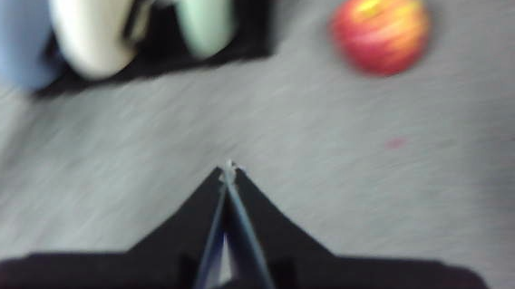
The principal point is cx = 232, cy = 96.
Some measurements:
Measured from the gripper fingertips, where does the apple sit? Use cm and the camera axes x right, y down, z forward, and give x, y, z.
12.1, -8.0, 20.0

